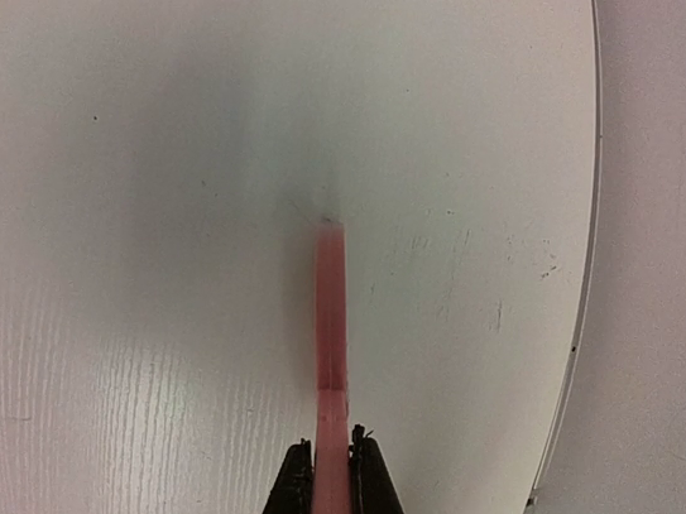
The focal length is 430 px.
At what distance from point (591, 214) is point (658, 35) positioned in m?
0.186

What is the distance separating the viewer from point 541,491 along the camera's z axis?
345 millimetres

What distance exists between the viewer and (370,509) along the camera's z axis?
0.222ft

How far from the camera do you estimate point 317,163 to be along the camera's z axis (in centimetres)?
23.3

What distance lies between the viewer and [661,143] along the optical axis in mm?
292

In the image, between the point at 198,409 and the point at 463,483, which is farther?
the point at 463,483

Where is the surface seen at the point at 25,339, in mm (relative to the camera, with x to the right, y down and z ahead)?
(-159, 43, 176)

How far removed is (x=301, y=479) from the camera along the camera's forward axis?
77mm

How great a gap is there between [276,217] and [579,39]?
1.054 feet

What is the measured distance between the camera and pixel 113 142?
0.190 metres

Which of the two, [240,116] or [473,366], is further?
[473,366]

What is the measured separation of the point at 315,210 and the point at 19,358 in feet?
0.584

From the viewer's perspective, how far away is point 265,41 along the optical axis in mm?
218

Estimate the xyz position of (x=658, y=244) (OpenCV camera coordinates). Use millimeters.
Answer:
(257, -8, 290)

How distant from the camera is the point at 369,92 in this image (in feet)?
0.797

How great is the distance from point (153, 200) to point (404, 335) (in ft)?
0.531
